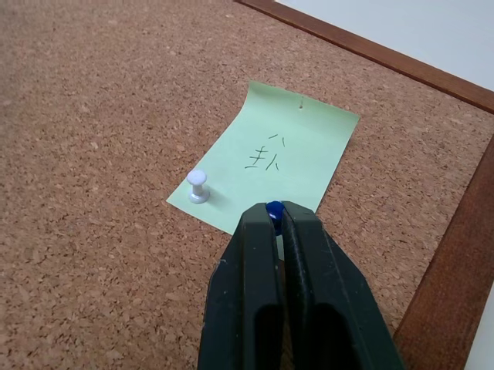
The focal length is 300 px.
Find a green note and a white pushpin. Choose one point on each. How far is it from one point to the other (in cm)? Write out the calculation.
Green note: at (279, 152), depth ≈ 12.9 cm
White pushpin: at (196, 177), depth ≈ 10.4 cm
Gap in the image plane ≈ 3.3 cm
Depth gap = 12.9 − 10.4 = 2.5 cm
Distance = √(gap in the image plane² + depth gap²) = √(3.3² + 2.5²) = 4.1 cm
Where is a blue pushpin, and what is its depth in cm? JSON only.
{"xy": [275, 207], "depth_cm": 9.7}
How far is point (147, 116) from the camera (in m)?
0.14
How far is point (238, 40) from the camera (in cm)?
18.5
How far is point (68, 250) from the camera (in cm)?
9.8
